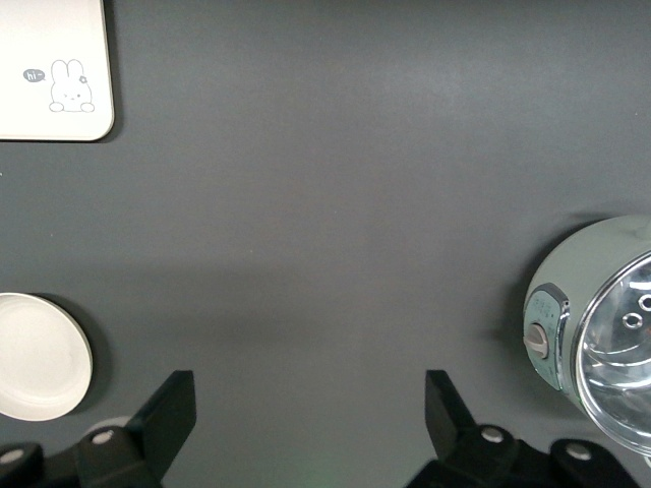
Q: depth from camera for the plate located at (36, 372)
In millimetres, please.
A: I'd say 582 mm.
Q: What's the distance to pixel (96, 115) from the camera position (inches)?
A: That's 19.7 in.
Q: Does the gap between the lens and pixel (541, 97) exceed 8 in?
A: yes
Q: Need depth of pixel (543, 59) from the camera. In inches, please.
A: It's 18.1 in away.
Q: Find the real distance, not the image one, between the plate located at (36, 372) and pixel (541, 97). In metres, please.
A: I'd say 0.792 m.
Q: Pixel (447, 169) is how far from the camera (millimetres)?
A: It's 493 mm away.
